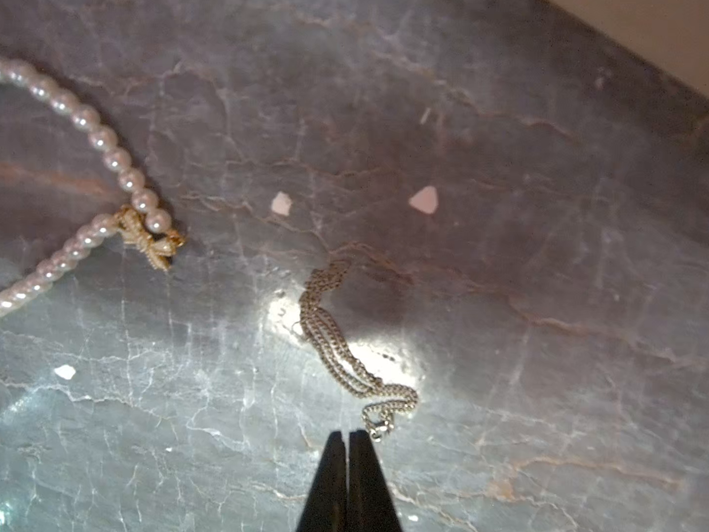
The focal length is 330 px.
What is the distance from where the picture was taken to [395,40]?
9.9 centimetres

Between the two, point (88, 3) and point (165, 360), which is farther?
point (165, 360)

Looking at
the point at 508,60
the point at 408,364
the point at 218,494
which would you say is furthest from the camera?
the point at 218,494

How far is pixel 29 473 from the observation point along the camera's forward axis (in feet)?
0.499

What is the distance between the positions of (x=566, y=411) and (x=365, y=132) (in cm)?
12.2

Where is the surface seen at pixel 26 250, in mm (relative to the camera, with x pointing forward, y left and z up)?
(122, 124, 6)

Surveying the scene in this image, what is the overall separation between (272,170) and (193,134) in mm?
28

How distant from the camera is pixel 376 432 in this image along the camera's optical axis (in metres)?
0.136

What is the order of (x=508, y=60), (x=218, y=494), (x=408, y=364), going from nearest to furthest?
(x=508, y=60) → (x=408, y=364) → (x=218, y=494)

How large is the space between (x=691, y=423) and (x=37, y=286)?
249 millimetres

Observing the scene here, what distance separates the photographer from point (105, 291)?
0.125 metres

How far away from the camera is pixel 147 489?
0.151 metres

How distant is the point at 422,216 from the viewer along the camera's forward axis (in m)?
0.112

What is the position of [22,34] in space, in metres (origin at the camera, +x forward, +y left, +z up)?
(0.102, 0.106, 0.069)

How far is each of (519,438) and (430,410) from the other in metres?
0.037

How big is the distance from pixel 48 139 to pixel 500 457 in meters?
0.201

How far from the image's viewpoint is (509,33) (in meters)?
0.097

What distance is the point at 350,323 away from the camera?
124 mm

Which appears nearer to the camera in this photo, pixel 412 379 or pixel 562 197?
pixel 562 197

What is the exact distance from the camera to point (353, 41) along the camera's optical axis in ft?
0.325

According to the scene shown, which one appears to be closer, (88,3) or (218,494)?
(88,3)

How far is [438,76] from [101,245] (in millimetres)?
129

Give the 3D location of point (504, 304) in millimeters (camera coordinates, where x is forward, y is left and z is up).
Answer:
(119, -53, -12)
